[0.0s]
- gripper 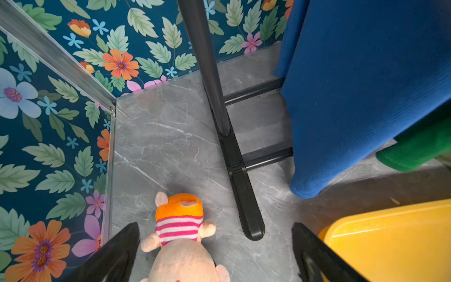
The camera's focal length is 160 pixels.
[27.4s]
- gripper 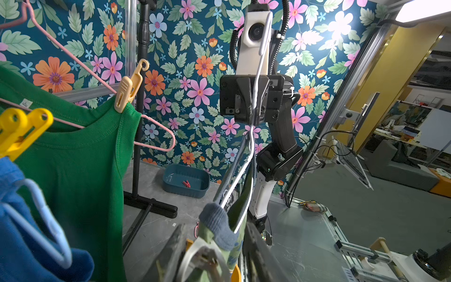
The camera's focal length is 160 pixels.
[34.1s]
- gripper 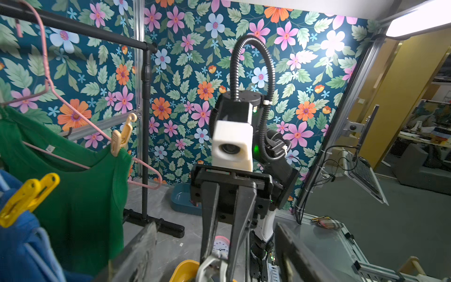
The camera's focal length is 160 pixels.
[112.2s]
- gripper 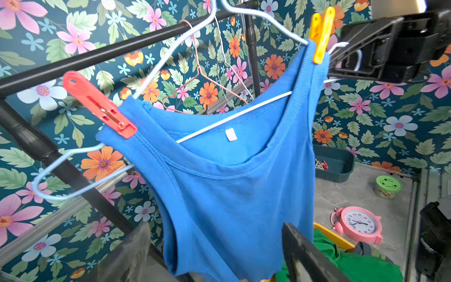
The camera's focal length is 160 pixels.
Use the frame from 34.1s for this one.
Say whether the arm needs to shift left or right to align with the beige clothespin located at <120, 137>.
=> Left, no doubt.
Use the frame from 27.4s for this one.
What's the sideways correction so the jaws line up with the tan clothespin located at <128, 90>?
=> It's 115 millimeters to the left.
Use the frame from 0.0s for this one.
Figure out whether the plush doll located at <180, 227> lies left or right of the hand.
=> Left, I think.
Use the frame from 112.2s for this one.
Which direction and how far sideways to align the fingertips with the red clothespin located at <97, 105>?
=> Maybe 101 millimeters to the left.
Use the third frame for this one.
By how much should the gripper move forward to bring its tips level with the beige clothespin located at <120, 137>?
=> Estimated 172 millimeters.
